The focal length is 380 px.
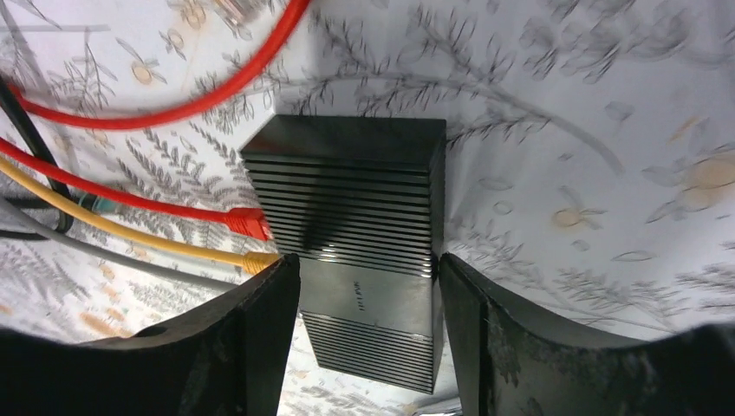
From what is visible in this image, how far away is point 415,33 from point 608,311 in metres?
0.138

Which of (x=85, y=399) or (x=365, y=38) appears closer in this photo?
(x=85, y=399)

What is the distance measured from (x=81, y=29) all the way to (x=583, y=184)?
200 millimetres

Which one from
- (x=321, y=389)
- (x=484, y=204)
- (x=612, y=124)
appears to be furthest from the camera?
(x=321, y=389)

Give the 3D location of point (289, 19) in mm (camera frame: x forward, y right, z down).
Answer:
(117, -26, -60)

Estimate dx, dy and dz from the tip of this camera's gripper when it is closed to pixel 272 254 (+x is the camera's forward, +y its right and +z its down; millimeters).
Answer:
(35, -48, 2)

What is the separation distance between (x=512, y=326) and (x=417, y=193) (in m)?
0.051

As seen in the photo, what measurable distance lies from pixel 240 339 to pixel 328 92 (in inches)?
3.47

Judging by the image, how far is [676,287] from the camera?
14.0 cm

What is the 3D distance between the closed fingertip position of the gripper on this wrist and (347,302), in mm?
25

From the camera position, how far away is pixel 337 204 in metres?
0.128

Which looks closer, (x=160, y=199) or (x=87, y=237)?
(x=160, y=199)

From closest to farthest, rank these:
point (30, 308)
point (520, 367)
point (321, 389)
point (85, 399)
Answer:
1. point (85, 399)
2. point (520, 367)
3. point (321, 389)
4. point (30, 308)

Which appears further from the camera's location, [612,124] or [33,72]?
[33,72]

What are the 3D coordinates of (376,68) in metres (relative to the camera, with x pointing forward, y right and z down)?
(0.122, 0.002, -0.047)

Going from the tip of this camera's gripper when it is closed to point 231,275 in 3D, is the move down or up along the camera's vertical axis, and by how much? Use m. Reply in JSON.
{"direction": "down", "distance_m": 0.021}

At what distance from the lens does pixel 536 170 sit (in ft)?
0.419

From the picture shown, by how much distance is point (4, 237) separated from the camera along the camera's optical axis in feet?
0.921

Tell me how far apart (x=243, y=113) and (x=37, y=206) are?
20.1 centimetres

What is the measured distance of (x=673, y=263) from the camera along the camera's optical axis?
0.134m

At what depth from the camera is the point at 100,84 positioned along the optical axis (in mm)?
164

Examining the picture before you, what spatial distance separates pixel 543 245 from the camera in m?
0.147

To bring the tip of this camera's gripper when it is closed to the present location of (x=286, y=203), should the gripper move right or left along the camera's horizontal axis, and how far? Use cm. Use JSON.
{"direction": "left", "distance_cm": 3.0}

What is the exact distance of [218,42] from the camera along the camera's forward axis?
13.4 cm

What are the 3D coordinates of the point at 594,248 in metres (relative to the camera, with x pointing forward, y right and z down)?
(0.141, 0.084, 0.014)

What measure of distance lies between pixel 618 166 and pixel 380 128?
7.7 centimetres

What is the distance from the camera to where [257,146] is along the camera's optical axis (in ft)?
0.423
